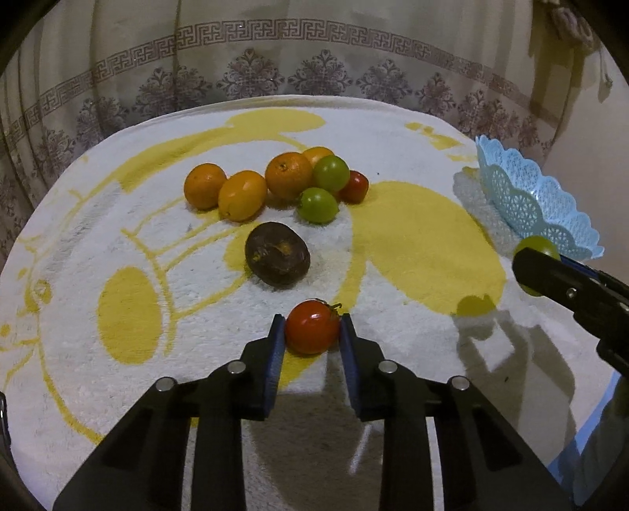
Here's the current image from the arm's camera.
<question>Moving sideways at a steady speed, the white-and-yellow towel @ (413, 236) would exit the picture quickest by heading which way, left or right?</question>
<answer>right</answer>
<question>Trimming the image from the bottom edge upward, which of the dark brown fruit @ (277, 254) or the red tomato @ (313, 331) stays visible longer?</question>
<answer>the dark brown fruit</answer>
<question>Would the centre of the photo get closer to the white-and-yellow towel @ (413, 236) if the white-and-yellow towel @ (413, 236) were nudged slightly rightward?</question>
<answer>no</answer>
